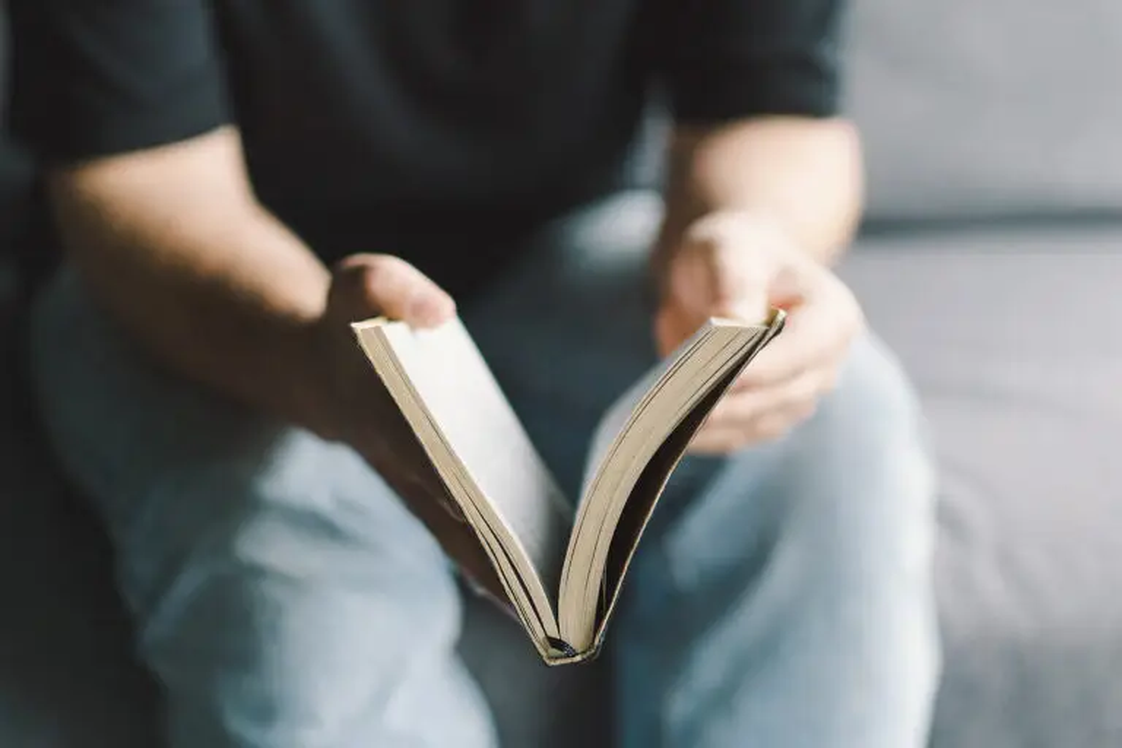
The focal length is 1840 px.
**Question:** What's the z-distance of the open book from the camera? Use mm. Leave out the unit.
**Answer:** 723

